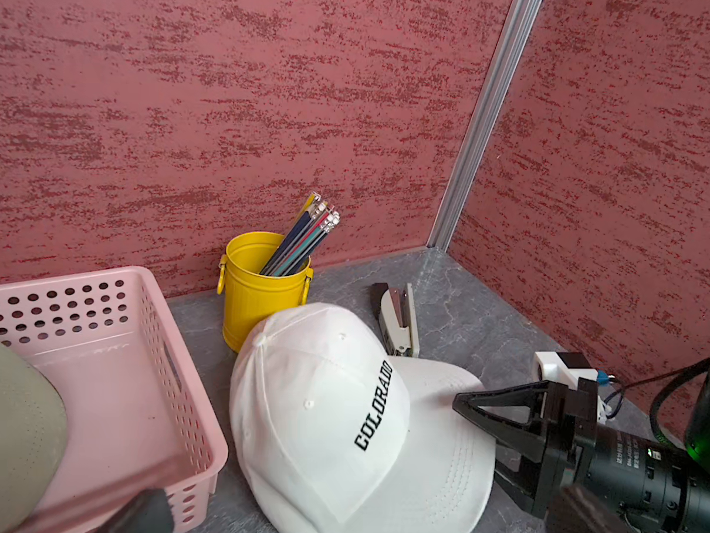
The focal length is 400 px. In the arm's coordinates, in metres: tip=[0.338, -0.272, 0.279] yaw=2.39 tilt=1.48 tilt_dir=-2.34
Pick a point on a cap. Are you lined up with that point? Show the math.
Cap: at (317, 420)
Where the gripper would land if it went straight down: below the image
Gap right in the image: about 0.004 m
Gap up in the image: about 0.142 m
Image right, in the arm's axes = (cos(yaw), sin(yaw)) = (cos(2.39), sin(2.39)) = (-0.731, 0.683)
Image up, in the arm's axes = (-sin(yaw), cos(yaw)) = (-0.683, -0.731)
Move = gap right * image right + gap up * image up = 0.004 * (-0.731, 0.683) + 0.142 * (-0.683, -0.731) = (-0.100, -0.101) m
Target = tip + move = (0.338, -0.272) + (-0.100, -0.101) = (0.238, -0.373) m
Length of the move = sqrt((-0.100)^2 + (-0.101)^2) = 0.142 m
Lined up (within 0.02 m)? 0.142 >= 0.02, so no
